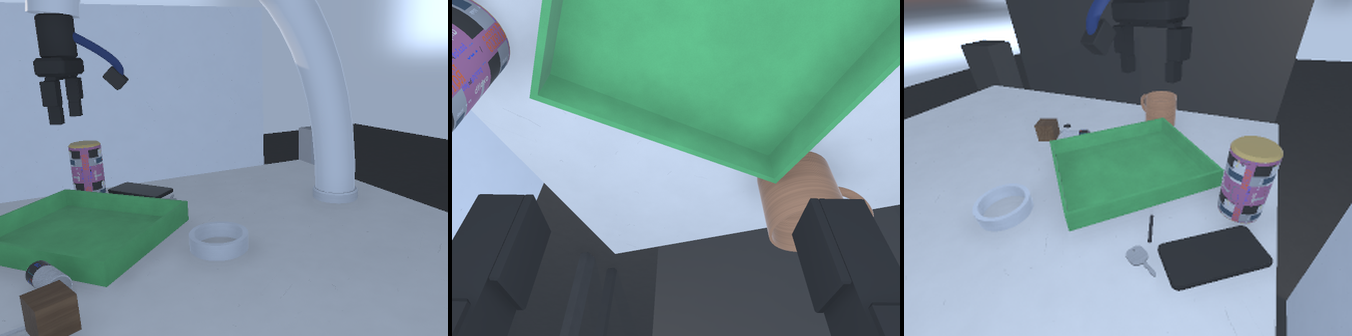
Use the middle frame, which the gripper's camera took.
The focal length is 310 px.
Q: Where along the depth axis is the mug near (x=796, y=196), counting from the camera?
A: around 29.6 centimetres
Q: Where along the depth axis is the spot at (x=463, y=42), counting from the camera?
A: around 20.5 centimetres
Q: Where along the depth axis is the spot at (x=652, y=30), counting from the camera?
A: around 24.3 centimetres
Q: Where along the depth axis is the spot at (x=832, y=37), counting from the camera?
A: around 24.3 centimetres
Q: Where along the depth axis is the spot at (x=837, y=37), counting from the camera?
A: around 24.4 centimetres
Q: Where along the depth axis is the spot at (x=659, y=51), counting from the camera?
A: around 25.5 centimetres
